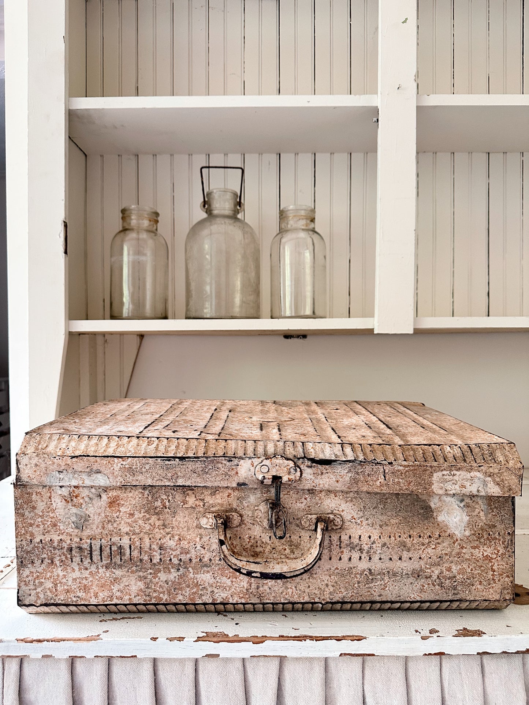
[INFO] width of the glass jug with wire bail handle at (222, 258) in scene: 13.7 cm
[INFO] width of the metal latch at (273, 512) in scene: 3.5 cm
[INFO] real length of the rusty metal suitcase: 55.1 cm
